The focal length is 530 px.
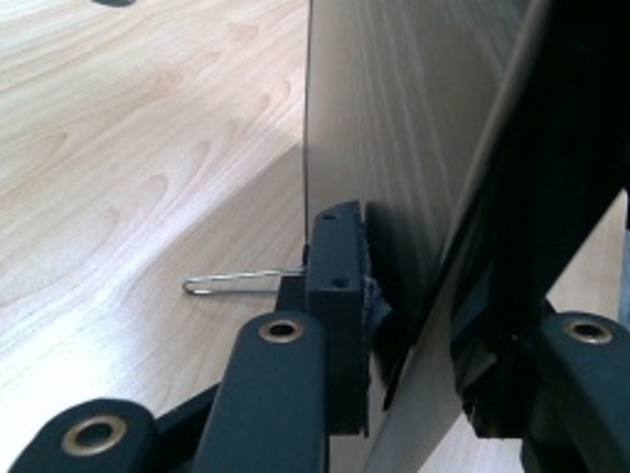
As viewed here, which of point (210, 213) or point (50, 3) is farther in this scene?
point (50, 3)

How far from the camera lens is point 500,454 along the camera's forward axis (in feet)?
1.042

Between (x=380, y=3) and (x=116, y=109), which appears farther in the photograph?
(x=116, y=109)

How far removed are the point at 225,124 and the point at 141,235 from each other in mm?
124

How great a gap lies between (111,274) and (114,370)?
0.185 feet

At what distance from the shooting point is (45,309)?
27.6cm

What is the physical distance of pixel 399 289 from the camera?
9.4 cm

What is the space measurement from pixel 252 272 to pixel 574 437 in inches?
11.07

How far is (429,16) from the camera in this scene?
3.30 inches

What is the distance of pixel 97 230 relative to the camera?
31.4 centimetres

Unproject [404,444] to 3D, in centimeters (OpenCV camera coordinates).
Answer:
(1.8, 4.1, 10.3)

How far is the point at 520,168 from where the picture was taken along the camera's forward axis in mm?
60

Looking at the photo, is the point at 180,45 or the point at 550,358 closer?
the point at 550,358

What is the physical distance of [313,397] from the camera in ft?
0.206

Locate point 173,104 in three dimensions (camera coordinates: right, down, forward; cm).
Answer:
(-10.4, -9.7, 40.0)

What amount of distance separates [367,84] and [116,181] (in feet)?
0.755

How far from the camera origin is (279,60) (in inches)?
18.99

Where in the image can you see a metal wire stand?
[237,282]
